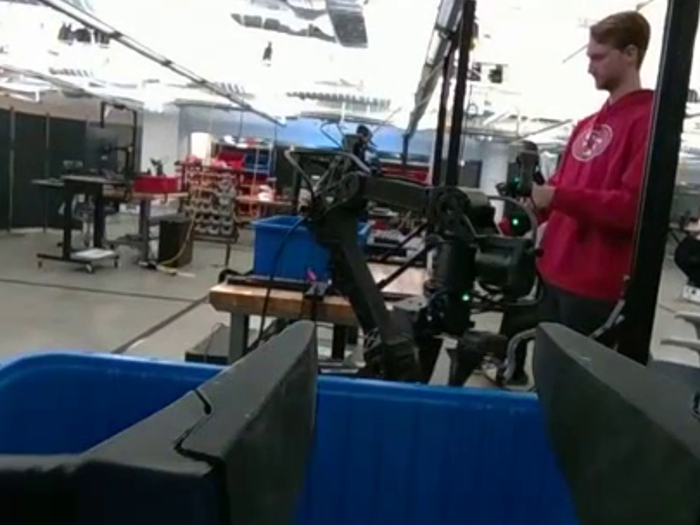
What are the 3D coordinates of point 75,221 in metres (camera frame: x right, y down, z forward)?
(-3.005, -0.447, 6.330)

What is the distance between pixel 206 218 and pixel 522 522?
6.447 metres

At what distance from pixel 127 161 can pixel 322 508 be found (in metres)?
6.544

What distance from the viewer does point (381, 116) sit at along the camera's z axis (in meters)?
6.033

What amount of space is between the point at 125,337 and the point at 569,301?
314.8cm

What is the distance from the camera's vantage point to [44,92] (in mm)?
6618

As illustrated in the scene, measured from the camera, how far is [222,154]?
258.55 inches

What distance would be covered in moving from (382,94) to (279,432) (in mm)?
6200

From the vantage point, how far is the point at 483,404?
1.806 ft

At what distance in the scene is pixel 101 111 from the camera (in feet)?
21.268

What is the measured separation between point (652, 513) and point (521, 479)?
0.538m

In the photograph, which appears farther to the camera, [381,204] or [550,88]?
[550,88]

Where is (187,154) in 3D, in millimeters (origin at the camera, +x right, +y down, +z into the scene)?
(-1887, -1264, 6666)

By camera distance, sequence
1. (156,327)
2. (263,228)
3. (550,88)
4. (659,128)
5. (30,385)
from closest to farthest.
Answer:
(30,385) → (659,128) → (263,228) → (156,327) → (550,88)

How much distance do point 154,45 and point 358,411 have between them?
6.655 metres

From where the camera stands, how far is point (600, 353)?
9.0cm

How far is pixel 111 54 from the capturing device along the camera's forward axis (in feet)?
21.150

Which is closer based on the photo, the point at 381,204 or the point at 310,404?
the point at 310,404

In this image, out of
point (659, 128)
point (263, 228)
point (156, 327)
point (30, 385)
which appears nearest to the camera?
point (30, 385)

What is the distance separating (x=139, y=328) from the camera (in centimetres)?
424.5

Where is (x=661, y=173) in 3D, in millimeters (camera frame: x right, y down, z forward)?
(438, -125, 755)

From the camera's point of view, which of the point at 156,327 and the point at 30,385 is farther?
the point at 156,327

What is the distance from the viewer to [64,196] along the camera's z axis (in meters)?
6.080
